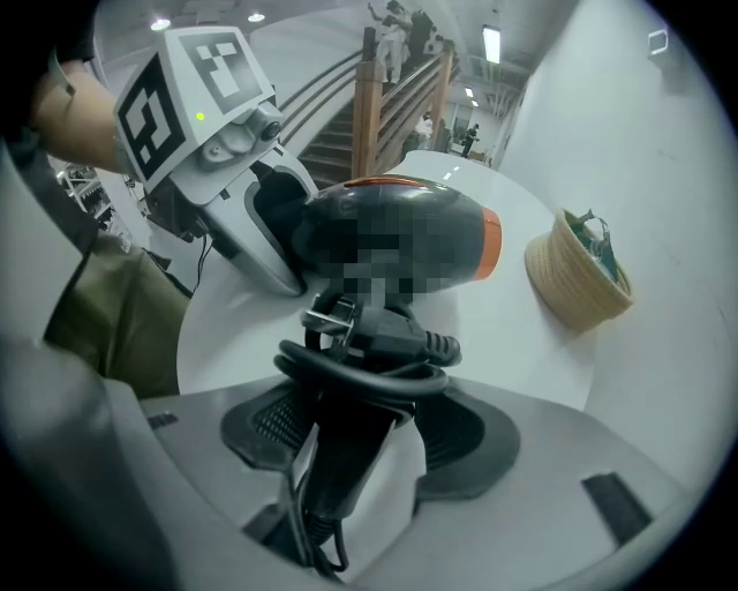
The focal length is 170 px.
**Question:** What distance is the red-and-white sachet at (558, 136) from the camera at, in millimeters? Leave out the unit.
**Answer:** Not visible

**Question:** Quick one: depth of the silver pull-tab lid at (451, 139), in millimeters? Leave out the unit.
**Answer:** No silver pull-tab lid in view

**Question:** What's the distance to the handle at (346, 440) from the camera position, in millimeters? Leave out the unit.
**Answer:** 84

